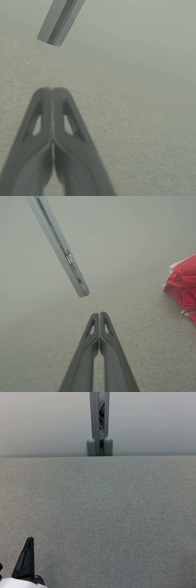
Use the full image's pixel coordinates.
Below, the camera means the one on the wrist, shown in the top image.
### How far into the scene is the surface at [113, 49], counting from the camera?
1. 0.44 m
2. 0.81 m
2

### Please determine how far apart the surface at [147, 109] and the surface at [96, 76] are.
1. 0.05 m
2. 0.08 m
2

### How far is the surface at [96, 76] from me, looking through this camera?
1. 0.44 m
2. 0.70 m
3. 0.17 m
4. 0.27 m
1

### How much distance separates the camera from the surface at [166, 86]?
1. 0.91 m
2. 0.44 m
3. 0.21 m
1

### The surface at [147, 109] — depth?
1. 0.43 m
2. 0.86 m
1

